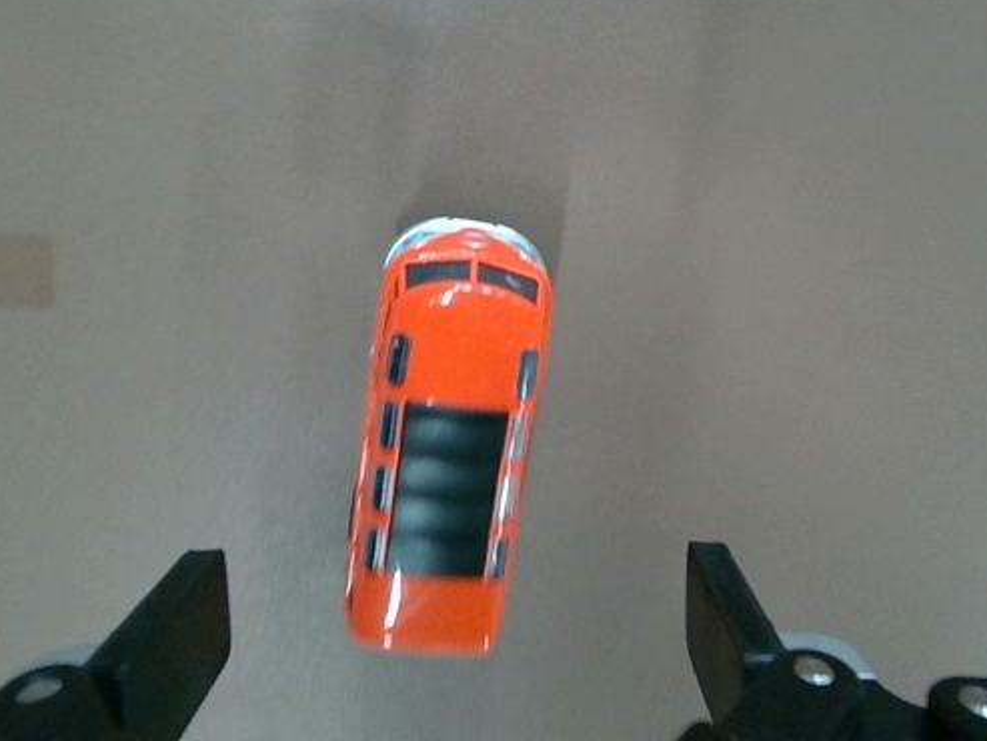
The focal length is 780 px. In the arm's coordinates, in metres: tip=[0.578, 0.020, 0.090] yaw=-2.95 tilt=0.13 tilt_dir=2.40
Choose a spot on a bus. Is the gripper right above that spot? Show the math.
Bus: pixel (447, 453)
Spot straight below the gripper: (458, 465)
Error right in the picture ≈ -0.002 m
Error up in the picture ≈ 0.004 m
Picture right, in the arm's axes = (cos(yaw), sin(yaw)) = (cos(-2.95), sin(-2.95)) = (-0.982, -0.190)
Picture up, in the arm's axes = (-sin(yaw), cos(yaw)) = (0.190, -0.982)
Move = error right * picture right + error up * picture up = -0.002 * (-0.982, -0.190) + 0.004 * (0.190, -0.982) = (0.003, -0.004) m
New position = tip + move = (0.578, 0.020) + (0.003, -0.004) = (0.581, 0.016) m
Distance to move = sqrt(0.003^2 + (-0.004)^2) = 0.005 m
Lined up (within 0.02 m)? 0.005 < 0.02, so yes
